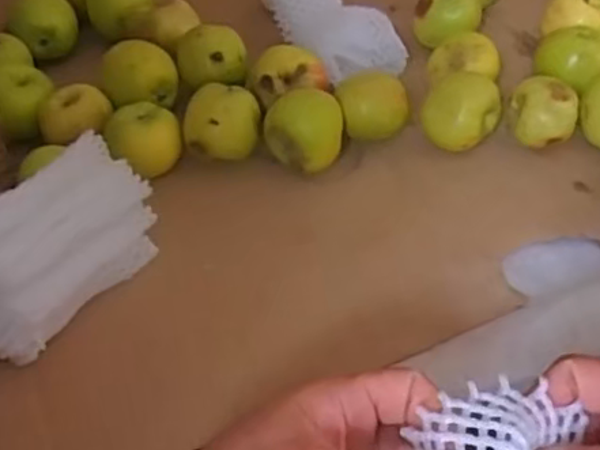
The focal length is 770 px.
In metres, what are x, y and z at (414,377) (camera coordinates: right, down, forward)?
(0.048, 0.064, 0.322)

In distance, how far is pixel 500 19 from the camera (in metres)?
0.74

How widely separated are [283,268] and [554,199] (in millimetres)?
209

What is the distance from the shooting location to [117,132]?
60.3 cm

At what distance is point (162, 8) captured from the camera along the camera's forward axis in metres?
0.70

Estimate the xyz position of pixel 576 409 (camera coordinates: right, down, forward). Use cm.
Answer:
(11.2, 7.5, 31.0)

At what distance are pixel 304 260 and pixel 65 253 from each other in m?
0.16

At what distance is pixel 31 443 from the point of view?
45.3 centimetres

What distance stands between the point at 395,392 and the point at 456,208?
0.908 ft

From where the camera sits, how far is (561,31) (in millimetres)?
645

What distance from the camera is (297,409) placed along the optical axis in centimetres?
30.0

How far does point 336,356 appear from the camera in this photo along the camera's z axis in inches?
19.46

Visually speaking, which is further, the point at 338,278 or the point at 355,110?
the point at 355,110

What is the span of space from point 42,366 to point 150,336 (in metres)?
0.07

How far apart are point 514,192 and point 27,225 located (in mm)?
345

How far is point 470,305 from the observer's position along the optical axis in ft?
1.67

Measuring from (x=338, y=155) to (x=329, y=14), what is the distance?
0.15m

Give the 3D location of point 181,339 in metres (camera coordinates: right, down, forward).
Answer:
(-0.078, 0.076, 0.509)

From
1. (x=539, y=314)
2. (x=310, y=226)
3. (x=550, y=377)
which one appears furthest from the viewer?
(x=310, y=226)

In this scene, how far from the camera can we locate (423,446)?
30.1cm

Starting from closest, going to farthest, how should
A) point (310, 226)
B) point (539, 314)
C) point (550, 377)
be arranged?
point (550, 377) < point (539, 314) < point (310, 226)

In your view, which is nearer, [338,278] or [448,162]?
[338,278]

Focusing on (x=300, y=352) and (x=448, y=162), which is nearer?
(x=300, y=352)
